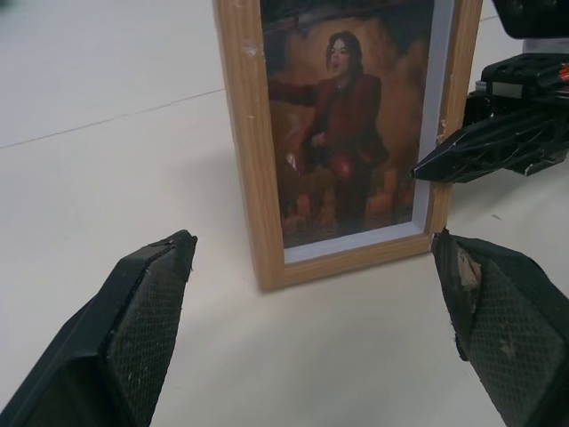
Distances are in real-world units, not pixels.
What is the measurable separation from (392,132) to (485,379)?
12.7 cm

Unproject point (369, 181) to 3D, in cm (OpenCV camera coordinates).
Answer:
(4.5, -1.8, 18.7)

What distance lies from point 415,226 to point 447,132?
0.189ft

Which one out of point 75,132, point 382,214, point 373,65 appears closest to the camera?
point 373,65

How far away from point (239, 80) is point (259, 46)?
15mm

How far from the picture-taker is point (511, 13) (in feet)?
0.583

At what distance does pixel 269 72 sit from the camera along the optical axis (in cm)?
14.5

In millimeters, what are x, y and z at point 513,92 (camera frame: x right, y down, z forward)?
(118, -63, 179)

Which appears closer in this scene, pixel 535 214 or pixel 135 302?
pixel 135 302

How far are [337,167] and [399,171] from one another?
0.037 m

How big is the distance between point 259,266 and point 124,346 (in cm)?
12.6

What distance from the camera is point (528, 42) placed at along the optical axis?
0.189 metres

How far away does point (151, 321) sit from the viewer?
0.239ft

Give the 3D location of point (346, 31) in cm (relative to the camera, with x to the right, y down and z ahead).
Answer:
(2.6, -7.7, 14.7)

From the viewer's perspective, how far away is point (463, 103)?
0.560 feet

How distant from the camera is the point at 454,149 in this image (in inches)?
6.49

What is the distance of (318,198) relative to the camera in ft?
0.603

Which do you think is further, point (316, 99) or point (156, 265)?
point (316, 99)

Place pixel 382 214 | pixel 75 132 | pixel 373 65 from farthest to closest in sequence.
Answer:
pixel 75 132, pixel 382 214, pixel 373 65

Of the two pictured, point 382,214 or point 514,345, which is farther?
point 382,214

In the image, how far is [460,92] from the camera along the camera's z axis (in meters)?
0.167

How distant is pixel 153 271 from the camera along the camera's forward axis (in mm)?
75

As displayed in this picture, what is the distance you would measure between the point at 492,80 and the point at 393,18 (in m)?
0.078
